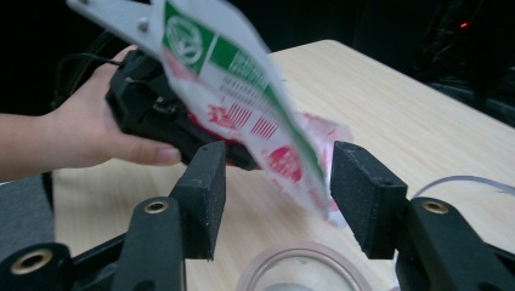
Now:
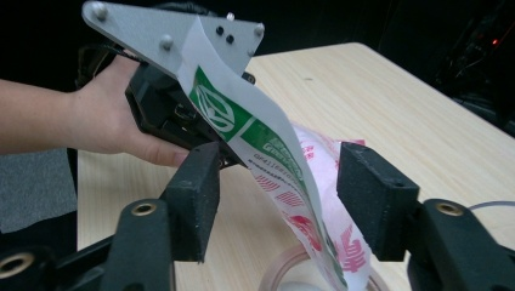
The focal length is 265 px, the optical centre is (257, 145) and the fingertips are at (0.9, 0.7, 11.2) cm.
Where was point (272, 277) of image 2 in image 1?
[249, 276]
